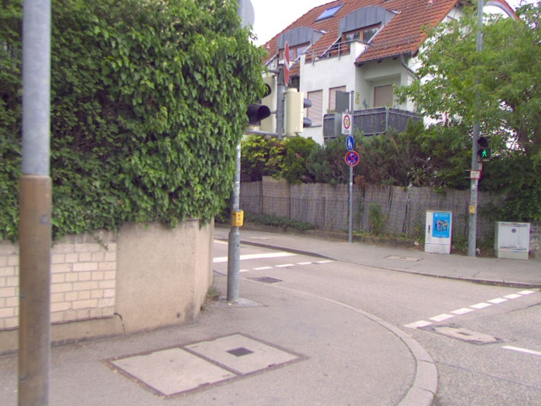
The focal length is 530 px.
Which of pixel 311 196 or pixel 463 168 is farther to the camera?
pixel 311 196

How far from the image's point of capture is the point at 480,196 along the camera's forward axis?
45.1 ft

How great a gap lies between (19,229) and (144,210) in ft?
3.95

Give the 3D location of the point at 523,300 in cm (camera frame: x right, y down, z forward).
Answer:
(385, 145, 869)

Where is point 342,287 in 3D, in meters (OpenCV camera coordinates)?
(1.16, 1.34, 8.91)

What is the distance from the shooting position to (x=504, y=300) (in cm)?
855

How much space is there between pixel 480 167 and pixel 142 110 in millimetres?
10894

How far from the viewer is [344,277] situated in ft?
32.6

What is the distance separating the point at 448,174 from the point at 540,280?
443 centimetres

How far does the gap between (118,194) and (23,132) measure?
39.3 inches

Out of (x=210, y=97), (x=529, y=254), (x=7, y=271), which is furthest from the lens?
(x=529, y=254)

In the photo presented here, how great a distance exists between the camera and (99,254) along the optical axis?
463cm

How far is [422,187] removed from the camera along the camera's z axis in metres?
15.0

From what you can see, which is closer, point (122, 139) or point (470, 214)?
point (122, 139)

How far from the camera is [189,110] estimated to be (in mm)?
4938

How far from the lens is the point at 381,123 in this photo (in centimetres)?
1762

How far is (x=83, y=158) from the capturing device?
14.4ft

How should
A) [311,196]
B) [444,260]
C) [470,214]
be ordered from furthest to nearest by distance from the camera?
1. [311,196]
2. [470,214]
3. [444,260]

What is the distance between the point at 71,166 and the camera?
4.32m

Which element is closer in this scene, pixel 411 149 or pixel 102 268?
pixel 102 268

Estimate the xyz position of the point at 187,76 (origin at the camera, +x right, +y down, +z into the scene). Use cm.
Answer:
(-78, -114, 488)

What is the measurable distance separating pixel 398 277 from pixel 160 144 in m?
6.64

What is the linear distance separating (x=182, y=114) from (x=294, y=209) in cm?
1287
